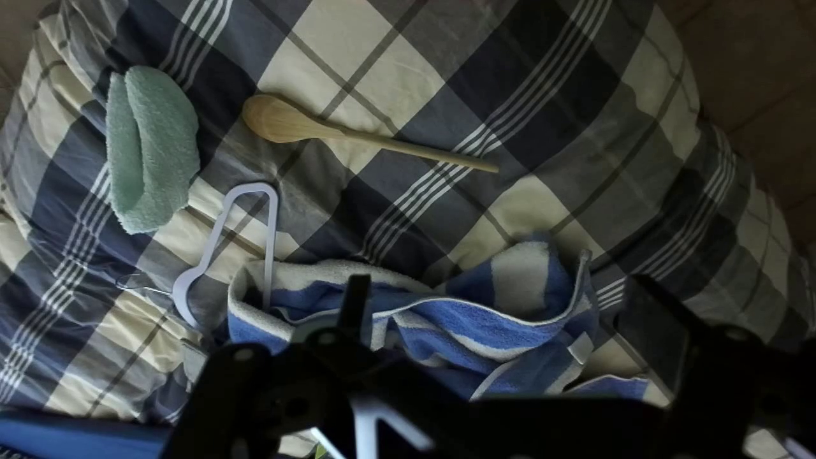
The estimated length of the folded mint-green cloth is 17.9cm.
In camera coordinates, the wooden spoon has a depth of 53.9cm.
